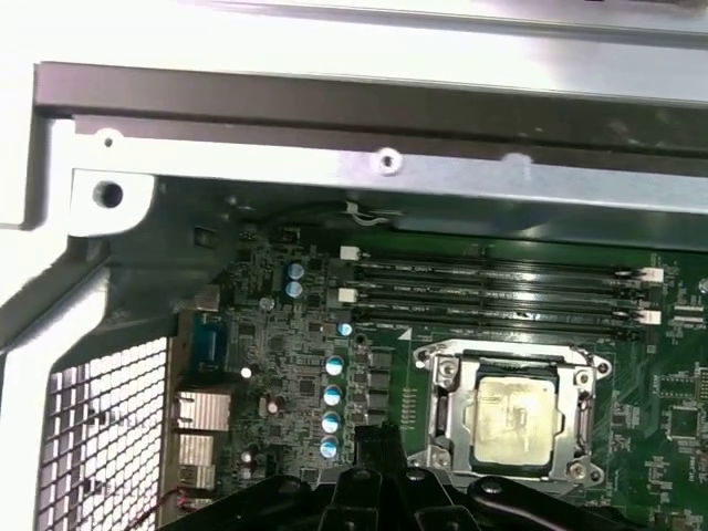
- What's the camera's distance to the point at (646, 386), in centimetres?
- About 22.6 cm.
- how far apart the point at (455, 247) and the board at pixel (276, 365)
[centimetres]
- About 11.0 cm.
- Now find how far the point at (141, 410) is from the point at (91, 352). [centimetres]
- About 4.9 cm.
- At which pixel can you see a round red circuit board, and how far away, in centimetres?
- Not in view.
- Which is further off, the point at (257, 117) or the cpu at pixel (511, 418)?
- The cpu at pixel (511, 418).
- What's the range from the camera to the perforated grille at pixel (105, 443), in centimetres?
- About 14.4 cm.
